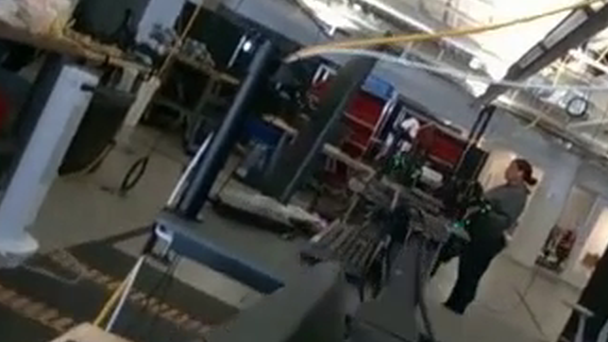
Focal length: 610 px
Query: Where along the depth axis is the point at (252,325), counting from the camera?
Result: 3.2 in
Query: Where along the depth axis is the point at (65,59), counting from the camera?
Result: 130.5 in
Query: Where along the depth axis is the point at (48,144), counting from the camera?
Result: 127.0 in
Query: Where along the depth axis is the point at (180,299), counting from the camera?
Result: 131.2 in
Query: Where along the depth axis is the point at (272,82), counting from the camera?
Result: 51.1 in
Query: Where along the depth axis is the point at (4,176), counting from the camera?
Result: 131.9 in
